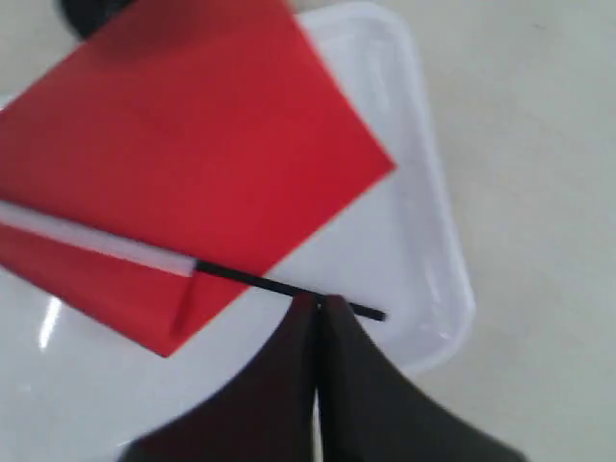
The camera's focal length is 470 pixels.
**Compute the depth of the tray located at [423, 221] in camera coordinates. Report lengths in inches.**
~10.5 in

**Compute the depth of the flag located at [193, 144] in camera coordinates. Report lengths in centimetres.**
~23.9 cm

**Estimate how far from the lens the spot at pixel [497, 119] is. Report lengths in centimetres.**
~27.0 cm

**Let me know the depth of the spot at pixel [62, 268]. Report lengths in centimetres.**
~23.5 cm

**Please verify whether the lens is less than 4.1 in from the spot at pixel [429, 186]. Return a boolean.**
False

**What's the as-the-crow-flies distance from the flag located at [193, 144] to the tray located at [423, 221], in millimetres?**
~132 mm

